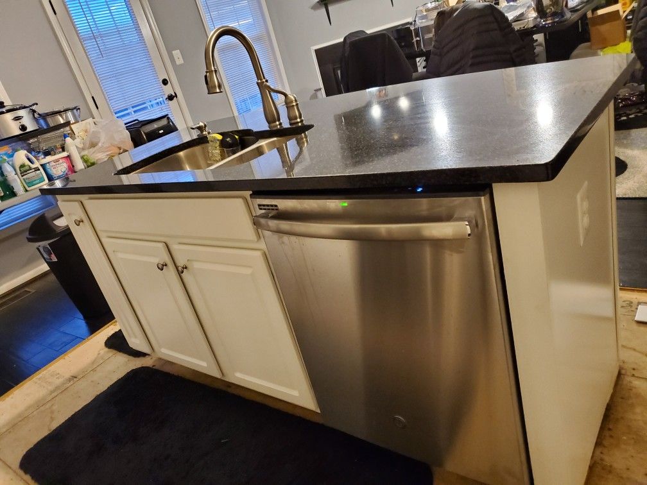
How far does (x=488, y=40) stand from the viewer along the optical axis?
204 cm

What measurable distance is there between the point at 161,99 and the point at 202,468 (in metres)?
4.04

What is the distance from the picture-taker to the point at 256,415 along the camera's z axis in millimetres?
1620

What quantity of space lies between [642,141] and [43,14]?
4.46 m

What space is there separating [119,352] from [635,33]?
2.76m

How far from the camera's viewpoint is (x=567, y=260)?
849mm

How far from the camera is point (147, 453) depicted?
159 cm

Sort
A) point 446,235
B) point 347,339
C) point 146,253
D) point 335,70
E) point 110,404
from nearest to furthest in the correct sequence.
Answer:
point 446,235, point 347,339, point 146,253, point 110,404, point 335,70

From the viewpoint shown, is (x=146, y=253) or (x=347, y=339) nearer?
(x=347, y=339)

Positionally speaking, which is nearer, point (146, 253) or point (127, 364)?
point (146, 253)

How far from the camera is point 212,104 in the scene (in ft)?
16.6

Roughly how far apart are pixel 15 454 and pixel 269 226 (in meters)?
1.54

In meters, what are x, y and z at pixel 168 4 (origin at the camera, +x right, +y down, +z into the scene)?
(-1.54, -2.36, 4.61)

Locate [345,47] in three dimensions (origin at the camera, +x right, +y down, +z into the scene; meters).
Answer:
(0.15, -1.32, 3.13)

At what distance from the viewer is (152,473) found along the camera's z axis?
1.51 meters

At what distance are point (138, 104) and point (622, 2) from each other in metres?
4.14

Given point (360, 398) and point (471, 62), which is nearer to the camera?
point (360, 398)

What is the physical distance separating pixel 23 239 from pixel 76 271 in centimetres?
142

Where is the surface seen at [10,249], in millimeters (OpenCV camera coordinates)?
(-2383, 51, 3537)

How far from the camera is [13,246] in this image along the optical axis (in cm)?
355

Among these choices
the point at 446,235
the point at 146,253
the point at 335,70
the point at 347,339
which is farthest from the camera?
the point at 335,70

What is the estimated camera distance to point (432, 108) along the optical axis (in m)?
1.19

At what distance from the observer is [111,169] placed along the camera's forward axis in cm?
167
